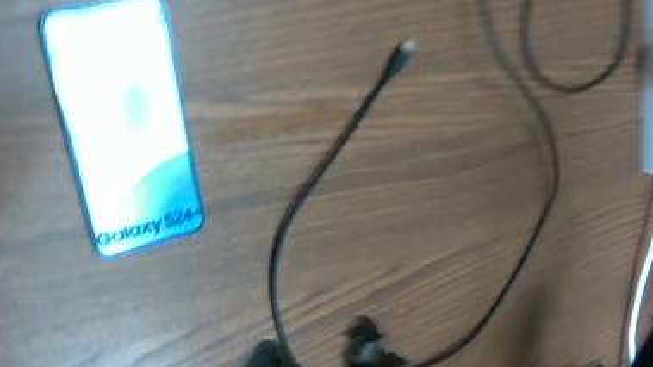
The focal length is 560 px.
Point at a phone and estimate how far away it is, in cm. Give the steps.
Position in the image: (107, 37)
Opposite edges: (100, 1), (146, 244)
Apparent span = √((146 − 100)² + (244 − 1)²) = 247 px
Physical span ≈ 16.0 cm
Distance = focal length × physical span / apparent span = 560 × 16.0 / 247 = 36.3 cm
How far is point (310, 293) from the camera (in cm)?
46.1
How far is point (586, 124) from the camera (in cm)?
59.6
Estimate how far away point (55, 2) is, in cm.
33.8
